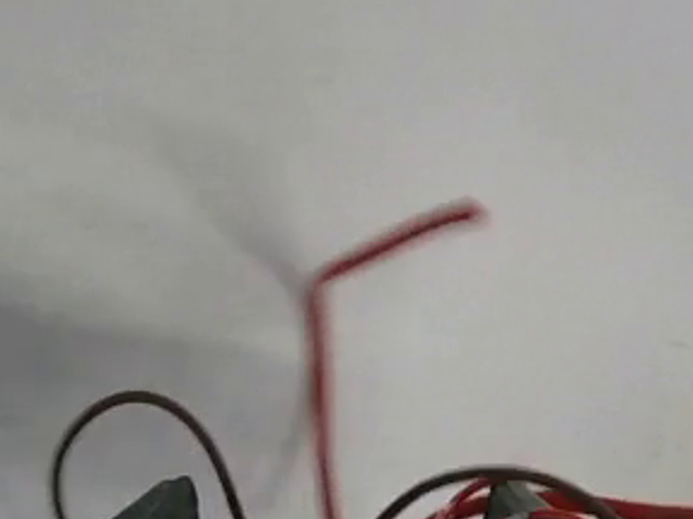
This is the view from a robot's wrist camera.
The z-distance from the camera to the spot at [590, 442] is twenty-seven centimetres.
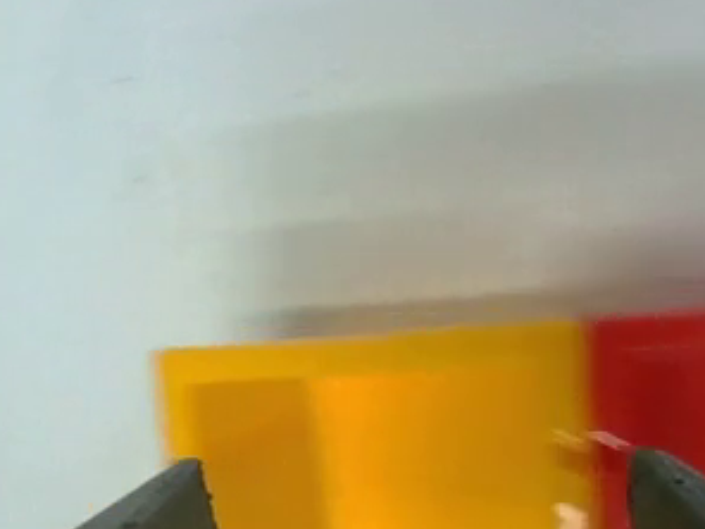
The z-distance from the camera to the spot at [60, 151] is thirty-six centimetres.
